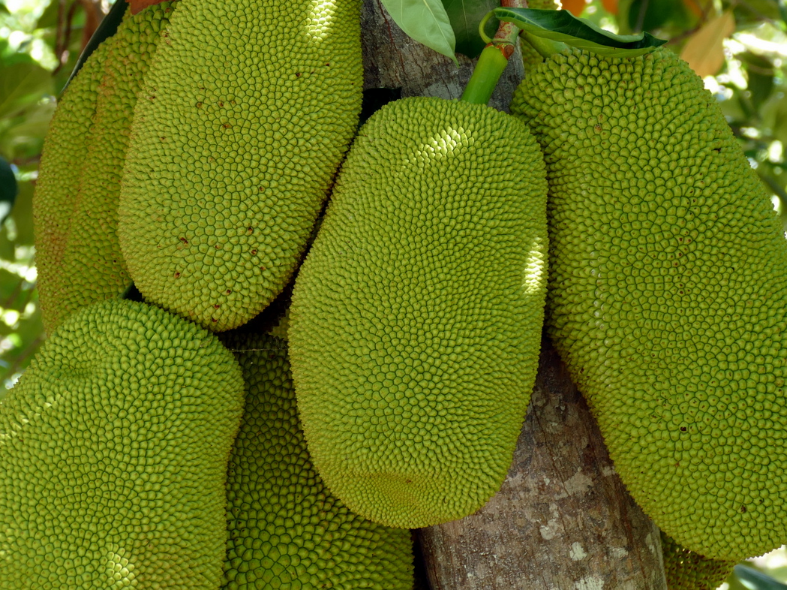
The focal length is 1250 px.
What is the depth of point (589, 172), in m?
0.958
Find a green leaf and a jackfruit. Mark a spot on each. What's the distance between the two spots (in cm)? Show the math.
Green leaf: pixel (578, 31), depth ≈ 95.6 cm
Jackfruit: pixel (679, 301), depth ≈ 93.9 cm
Offset across the image ≈ 21.7 cm
Depth offset = 95.6 − 93.9 = 1.7 cm
Total distance = √(offset across the image² + depth offset²) = √(21.7² + 1.7²) = 21.8 cm
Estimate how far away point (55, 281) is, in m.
1.121
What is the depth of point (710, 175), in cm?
94.9
